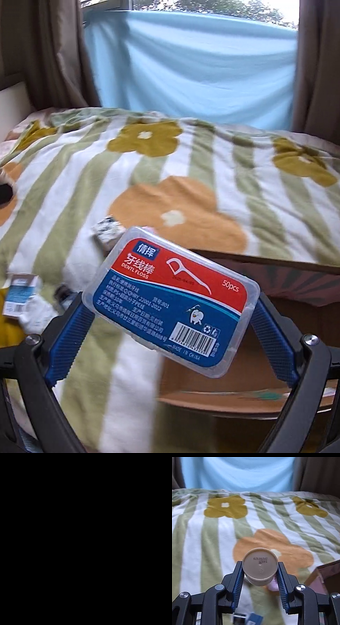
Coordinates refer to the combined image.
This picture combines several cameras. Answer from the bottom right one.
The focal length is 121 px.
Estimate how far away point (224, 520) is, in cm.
54.5
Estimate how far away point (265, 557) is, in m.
0.115
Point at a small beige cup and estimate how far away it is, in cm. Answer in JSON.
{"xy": [260, 568], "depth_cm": 11.0}
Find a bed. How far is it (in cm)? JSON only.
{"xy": [186, 536], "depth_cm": 40.3}
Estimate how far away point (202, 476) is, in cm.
92.0
